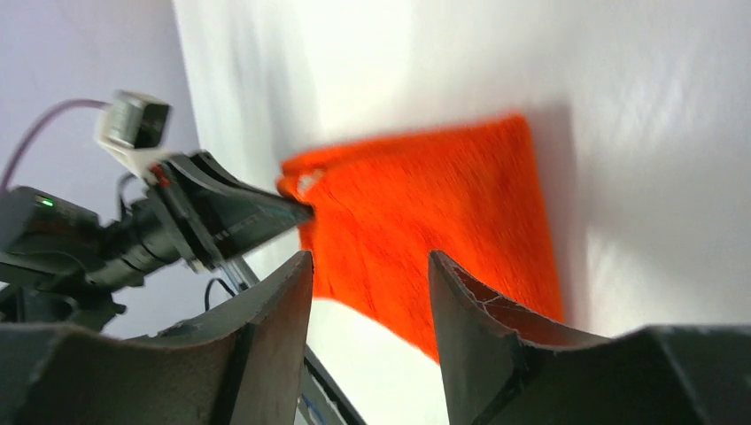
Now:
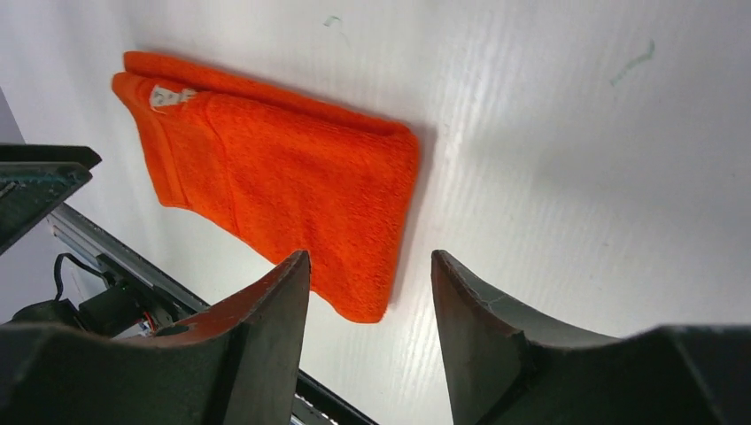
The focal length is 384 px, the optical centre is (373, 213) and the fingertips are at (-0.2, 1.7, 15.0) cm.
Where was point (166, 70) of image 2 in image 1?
[307, 162]
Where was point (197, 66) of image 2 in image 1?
[328, 150]
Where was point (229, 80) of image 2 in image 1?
[350, 148]
